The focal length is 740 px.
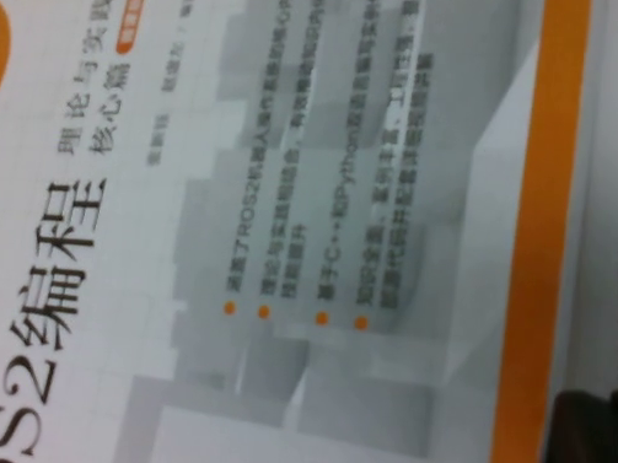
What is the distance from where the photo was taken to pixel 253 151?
6.34 inches

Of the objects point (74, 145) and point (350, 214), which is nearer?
point (350, 214)

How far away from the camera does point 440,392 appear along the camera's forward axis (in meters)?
0.13

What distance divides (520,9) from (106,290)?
10.5 centimetres

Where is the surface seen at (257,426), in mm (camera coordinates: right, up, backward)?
(-10, -38, -143)

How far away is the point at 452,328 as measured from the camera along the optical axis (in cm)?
13.1

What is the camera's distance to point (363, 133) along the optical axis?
0.493 ft

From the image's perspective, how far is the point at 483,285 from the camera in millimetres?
131

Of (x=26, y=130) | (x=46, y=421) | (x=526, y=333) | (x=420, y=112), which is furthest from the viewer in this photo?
(x=26, y=130)

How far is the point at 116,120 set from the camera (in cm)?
18.2

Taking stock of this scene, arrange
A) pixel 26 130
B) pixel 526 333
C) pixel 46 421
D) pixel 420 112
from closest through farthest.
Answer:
pixel 526 333, pixel 420 112, pixel 46 421, pixel 26 130

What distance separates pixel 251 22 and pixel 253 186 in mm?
40

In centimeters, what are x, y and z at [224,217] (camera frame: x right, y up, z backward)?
(-1.8, 0.3, -16.0)

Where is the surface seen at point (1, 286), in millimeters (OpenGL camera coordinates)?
(-75, -14, -184)

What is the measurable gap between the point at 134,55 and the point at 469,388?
4.53 inches

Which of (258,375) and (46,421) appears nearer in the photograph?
(258,375)

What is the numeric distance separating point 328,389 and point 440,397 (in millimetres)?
21

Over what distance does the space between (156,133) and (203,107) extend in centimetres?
1.3

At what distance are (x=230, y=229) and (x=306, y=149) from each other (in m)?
0.02

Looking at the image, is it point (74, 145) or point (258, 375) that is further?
point (74, 145)

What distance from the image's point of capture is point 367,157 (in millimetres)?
148

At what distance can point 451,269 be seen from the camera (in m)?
0.13

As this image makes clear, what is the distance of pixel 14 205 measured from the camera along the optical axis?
0.19 metres
